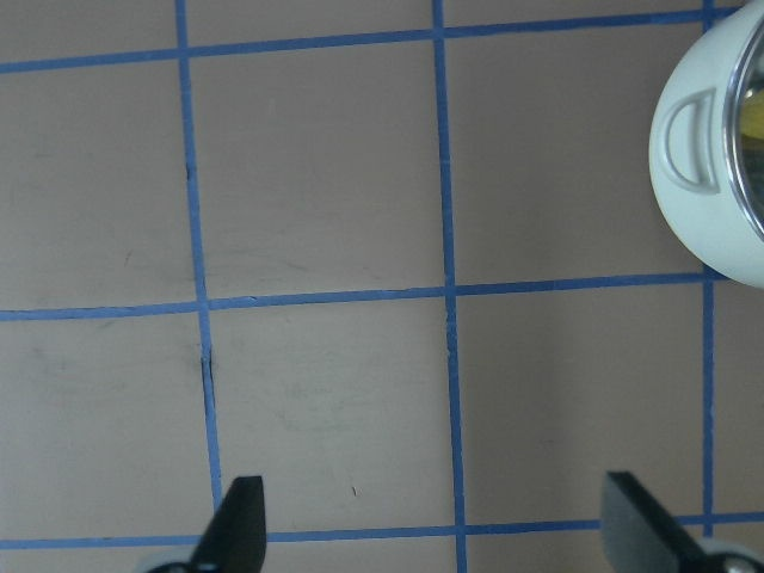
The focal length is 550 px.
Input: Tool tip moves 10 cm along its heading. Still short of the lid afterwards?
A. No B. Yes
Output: B. Yes
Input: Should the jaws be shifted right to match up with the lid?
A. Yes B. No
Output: A. Yes
